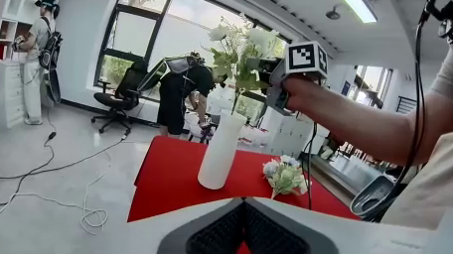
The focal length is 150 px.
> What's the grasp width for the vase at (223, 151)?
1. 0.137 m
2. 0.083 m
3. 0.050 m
2.
